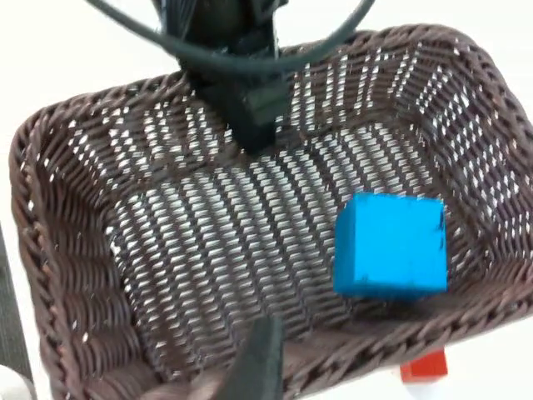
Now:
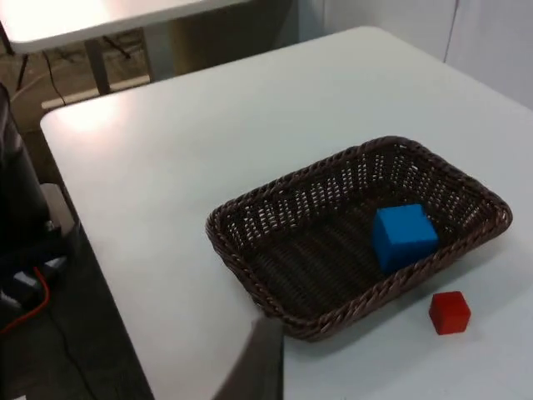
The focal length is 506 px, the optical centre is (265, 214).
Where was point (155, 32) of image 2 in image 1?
out of view
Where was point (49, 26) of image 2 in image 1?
out of view
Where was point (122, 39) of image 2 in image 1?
out of view
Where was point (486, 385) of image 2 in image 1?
out of view
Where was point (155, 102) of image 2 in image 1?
out of view
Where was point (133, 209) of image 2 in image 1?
hidden
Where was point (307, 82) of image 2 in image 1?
out of view
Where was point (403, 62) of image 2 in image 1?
out of view
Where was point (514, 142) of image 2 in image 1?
out of view
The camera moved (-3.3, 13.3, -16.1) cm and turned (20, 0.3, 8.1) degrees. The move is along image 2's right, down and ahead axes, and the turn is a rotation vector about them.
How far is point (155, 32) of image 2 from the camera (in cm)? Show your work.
Same point in image 1: out of view, so can't triangulate
Depth ≈ 121.5 cm
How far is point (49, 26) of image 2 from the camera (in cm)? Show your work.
Same point in image 1: out of view, so can't triangulate
Depth ≈ 106.1 cm
